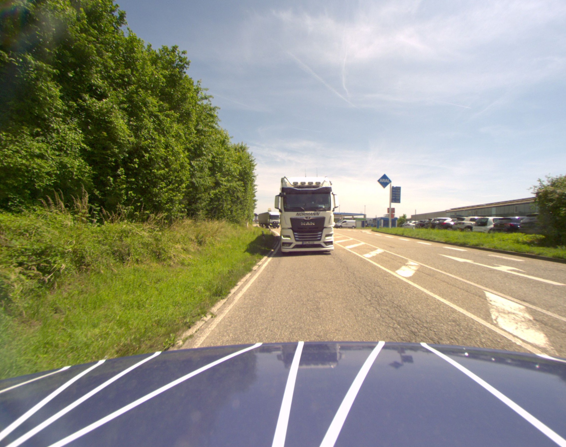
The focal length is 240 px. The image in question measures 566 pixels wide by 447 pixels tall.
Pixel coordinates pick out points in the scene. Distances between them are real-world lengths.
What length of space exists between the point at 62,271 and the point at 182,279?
2.71 meters

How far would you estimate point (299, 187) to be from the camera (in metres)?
12.1

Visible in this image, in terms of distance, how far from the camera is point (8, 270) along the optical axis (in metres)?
4.25

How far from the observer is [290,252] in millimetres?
10658

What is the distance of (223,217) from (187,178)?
9.45 metres

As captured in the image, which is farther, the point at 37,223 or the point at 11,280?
the point at 37,223

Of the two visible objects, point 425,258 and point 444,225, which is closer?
point 425,258

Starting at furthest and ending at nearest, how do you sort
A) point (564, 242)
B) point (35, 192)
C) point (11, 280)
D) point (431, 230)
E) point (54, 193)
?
1. point (431, 230)
2. point (564, 242)
3. point (54, 193)
4. point (35, 192)
5. point (11, 280)

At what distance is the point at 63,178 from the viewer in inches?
249

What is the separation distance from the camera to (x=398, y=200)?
106 feet

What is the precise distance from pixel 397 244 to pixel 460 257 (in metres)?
5.53

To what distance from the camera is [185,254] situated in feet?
31.7

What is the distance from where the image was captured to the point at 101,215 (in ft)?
25.9

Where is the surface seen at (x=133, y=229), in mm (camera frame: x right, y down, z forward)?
(-4194, 159, 7134)

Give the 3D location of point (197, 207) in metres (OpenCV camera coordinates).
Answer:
(-4.80, -0.93, 14.14)

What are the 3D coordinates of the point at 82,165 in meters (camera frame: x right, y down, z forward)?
(-5.33, -1.56, 6.89)

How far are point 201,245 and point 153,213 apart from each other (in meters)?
3.11

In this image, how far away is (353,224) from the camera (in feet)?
169

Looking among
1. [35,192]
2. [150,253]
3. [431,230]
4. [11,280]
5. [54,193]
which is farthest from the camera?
[431,230]

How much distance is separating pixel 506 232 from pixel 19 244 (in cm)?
2122

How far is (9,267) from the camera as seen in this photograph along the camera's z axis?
14.2ft

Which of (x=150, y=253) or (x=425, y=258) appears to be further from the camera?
(x=425, y=258)

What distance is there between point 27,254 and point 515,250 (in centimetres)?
1507
